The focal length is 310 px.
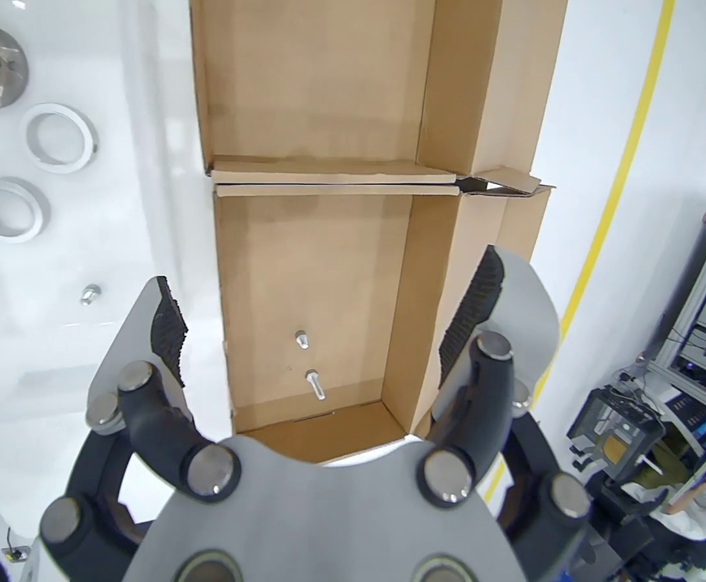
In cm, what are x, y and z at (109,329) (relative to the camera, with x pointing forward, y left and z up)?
(28.3, 23.1, -3.7)

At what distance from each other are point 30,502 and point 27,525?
4.6 cm

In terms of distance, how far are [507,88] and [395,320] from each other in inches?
10.95

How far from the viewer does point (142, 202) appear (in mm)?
245

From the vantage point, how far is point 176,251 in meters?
0.274

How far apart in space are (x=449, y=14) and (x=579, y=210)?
1.599 meters

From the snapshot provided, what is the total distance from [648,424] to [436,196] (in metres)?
2.783

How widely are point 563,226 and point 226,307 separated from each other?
1667 millimetres

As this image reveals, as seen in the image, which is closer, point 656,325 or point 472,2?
point 472,2

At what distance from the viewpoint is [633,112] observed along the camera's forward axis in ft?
4.393

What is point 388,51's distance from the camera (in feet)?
0.857

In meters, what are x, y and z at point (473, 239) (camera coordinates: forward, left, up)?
(0.335, -0.124, 0.054)

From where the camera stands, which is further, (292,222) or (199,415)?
(199,415)

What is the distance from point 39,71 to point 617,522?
15.081 feet

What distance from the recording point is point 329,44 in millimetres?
241

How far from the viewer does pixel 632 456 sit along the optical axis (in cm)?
219.1

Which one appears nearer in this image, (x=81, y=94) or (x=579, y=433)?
(x=81, y=94)

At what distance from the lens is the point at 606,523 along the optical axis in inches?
122.91

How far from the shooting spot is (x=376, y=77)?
0.267 m

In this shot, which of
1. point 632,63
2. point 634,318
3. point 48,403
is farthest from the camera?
point 634,318

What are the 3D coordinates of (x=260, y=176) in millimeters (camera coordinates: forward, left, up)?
(210, 67, 79)

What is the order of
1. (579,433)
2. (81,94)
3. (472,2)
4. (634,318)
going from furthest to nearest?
(579,433), (634,318), (472,2), (81,94)

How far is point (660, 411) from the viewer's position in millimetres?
2242
